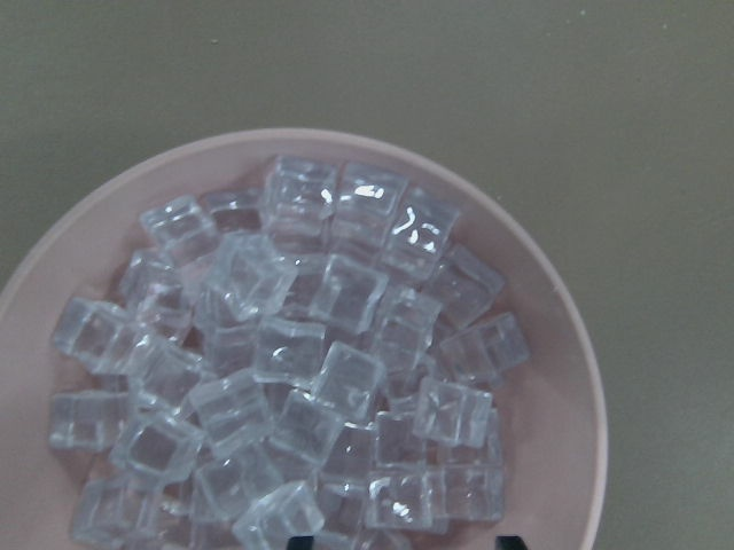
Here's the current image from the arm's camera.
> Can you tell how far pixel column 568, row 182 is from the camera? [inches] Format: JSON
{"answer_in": 11.3}
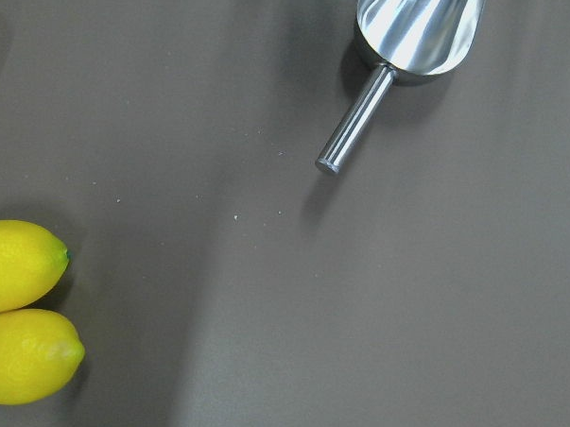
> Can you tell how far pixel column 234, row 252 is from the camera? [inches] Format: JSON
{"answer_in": 14.5}
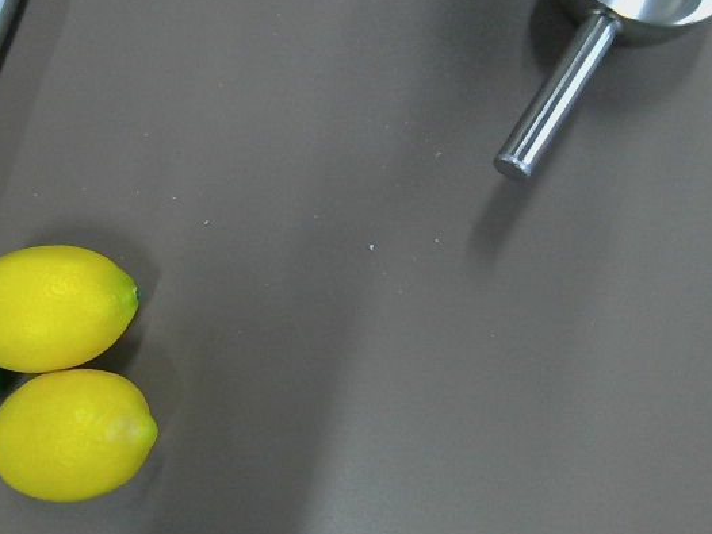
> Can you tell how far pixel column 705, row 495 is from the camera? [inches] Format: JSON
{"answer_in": 13.5}
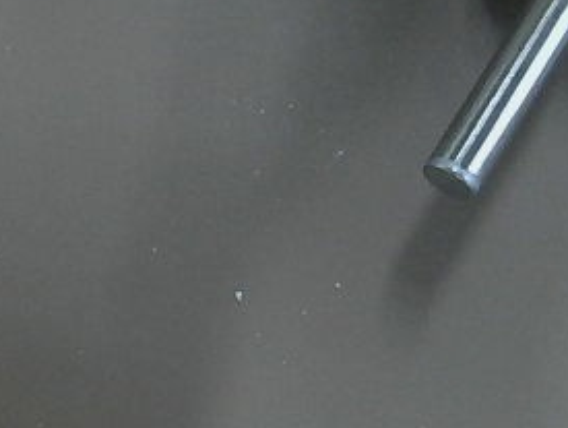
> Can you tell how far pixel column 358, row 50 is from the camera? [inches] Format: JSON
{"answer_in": 14.7}
